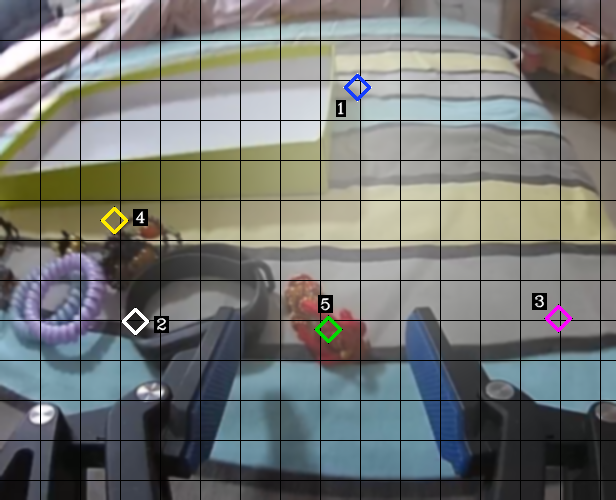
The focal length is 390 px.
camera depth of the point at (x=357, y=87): 11.3 inches
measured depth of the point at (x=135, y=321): 6.1 inches
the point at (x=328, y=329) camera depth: 5.5 inches
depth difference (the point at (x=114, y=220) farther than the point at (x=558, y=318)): 3.2 inches
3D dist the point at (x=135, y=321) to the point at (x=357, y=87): 9.4 inches
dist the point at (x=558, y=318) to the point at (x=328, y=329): 3.8 inches
